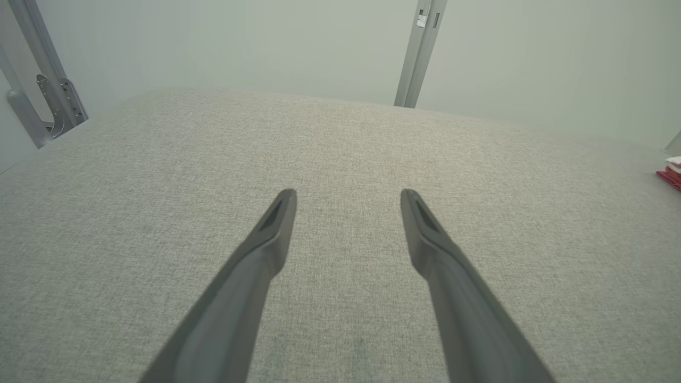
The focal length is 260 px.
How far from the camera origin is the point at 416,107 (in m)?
0.802

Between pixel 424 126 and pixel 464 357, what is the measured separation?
36.9 centimetres

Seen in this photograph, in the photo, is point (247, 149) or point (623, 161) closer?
point (247, 149)

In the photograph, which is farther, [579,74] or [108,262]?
[579,74]

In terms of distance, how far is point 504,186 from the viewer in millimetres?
281

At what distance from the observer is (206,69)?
0.723 metres

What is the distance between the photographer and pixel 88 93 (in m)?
0.761

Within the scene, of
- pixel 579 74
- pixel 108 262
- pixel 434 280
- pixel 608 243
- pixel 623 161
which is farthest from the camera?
pixel 579 74

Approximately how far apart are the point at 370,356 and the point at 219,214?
156mm

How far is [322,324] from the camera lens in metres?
0.162

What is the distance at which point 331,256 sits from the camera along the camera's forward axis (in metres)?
0.197

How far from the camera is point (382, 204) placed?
0.241 meters

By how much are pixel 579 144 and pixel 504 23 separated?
0.426 m

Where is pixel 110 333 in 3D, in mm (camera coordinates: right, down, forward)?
(-137, 91, 145)

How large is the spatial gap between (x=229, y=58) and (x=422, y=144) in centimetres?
62.8

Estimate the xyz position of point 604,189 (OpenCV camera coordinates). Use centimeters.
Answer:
(33.0, 1.0, 30.5)

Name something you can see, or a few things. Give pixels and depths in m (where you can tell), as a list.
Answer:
- garment (671, 173)
- metal bracket (53, 100): 0.741 m

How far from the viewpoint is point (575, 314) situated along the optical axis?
182 mm
